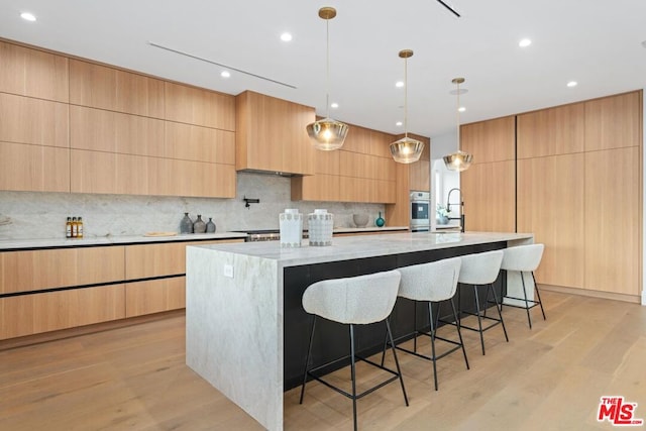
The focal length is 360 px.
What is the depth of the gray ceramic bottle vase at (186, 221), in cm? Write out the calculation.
Endpoints: (186, 212), (185, 233)
True size ≈ 27.9 cm
Size in the image = √((186 - 185)² + (233 - 212)²) = 21 px
Depth = focal length × true size / size in the image = 360 × 27.9 / 21 = 478.3 cm
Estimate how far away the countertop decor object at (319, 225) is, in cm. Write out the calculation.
Endpoints: (320, 208), (320, 246)
True size ≈ 26.7 cm
Size in the image = 246 - 208 = 38 px
Depth = focal length × true size / size in the image = 360 × 26.7 / 38 = 252.9 cm
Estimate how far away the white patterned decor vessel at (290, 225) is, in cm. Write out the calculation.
Endpoints: (290, 208), (290, 247)
True size ≈ 26.3 cm
Size in the image = 247 - 208 = 39 px
Depth = focal length × true size / size in the image = 360 × 26.3 / 39 = 242.8 cm
